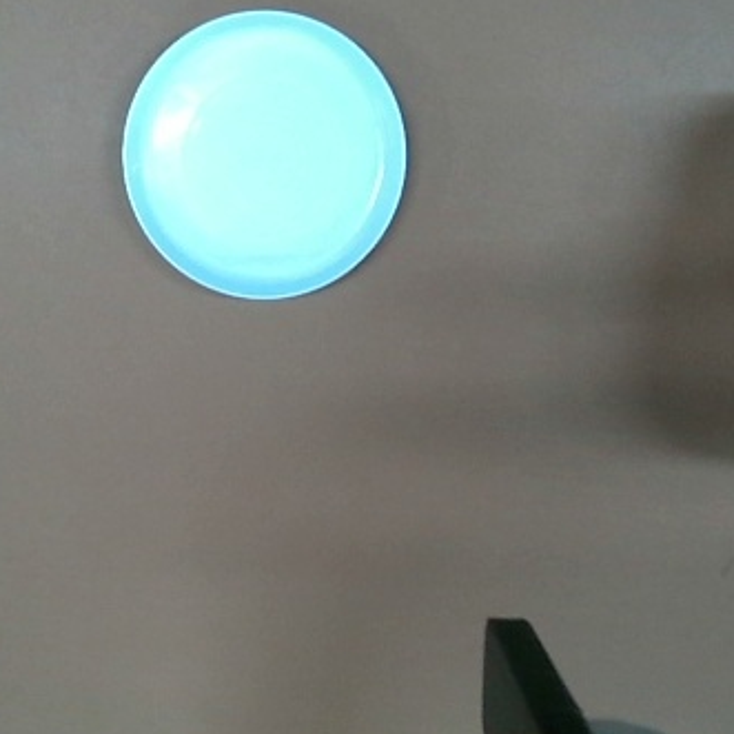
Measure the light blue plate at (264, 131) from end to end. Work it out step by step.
Actual size ≈ 18.6 cm
Edge pixels: (264, 12), (264, 298)
Size in pixels = 298 - 12 = 286 px
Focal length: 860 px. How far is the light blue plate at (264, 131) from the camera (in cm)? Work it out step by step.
Depth = focal length · actual size / size in pixels = 860 · 18.6 / 286 = 55.9 cm
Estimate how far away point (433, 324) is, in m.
0.61
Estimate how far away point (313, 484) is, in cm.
62.9
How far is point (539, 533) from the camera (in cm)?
63.7
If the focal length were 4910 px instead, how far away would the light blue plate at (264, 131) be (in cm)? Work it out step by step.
Depth = focal length · actual size / size in pixels = 4910 · 18.6 / 286 = 319.3 cm
